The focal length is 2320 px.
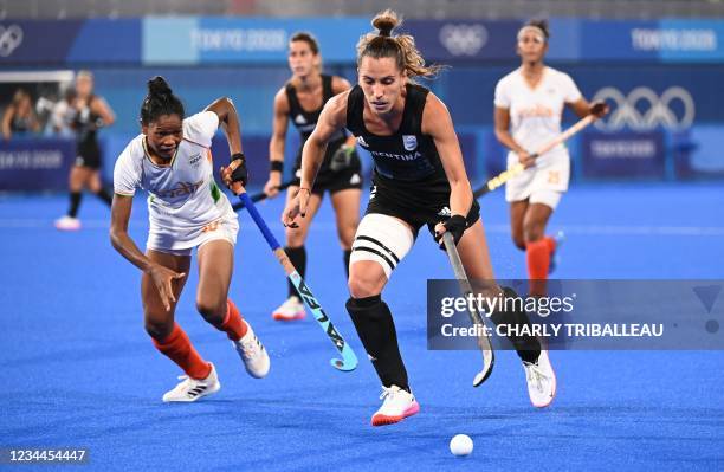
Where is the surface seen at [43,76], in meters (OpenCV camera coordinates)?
(-6.33, -3.17, 46.09)

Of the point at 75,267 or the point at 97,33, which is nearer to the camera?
the point at 75,267

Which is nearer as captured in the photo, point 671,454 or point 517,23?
point 671,454

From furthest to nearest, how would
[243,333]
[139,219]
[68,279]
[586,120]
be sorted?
[139,219], [68,279], [586,120], [243,333]

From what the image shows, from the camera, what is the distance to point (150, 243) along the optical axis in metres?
12.3

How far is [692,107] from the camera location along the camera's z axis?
52.2m

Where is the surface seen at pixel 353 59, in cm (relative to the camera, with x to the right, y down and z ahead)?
(-17, -343, 4519)

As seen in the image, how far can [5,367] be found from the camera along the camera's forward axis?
46.8 ft

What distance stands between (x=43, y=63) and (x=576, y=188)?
10.6m

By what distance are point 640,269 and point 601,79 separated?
95.0 ft

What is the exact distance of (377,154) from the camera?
1129cm

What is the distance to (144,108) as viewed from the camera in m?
11.1

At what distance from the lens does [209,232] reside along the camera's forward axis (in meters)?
12.2

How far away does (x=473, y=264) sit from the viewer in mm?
11633

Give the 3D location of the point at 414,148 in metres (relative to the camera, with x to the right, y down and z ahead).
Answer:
(0.25, -0.42, 11.02)

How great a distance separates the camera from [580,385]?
42.8ft

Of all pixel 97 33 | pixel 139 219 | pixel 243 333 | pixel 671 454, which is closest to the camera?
pixel 671 454

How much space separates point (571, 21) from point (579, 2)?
5.11ft

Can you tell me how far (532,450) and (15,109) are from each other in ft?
121

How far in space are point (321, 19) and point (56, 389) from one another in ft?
108

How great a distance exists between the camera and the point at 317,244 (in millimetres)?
27641

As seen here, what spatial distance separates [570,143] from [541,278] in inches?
1133
